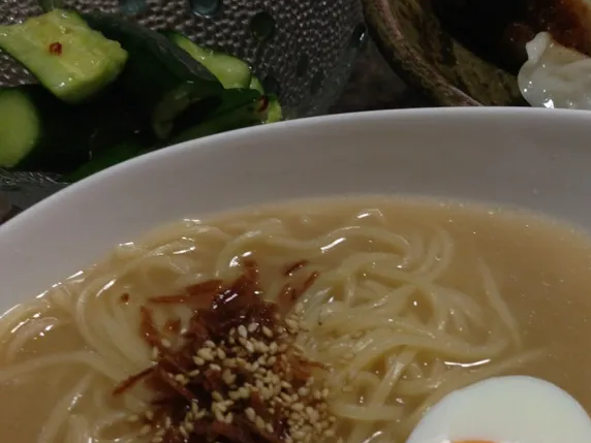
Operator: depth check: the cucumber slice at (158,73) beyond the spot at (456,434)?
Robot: yes
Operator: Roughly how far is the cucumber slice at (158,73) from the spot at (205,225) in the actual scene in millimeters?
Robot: Estimated: 51 millimeters.
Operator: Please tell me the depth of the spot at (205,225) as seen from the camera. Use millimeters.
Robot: Roughly 280 millimeters.
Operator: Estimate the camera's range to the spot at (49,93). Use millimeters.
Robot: Looks like 309 millimeters.
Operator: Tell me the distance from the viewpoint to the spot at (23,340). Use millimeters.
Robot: 265 millimeters.
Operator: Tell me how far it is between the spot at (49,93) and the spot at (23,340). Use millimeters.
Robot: My estimate is 76 millimeters.
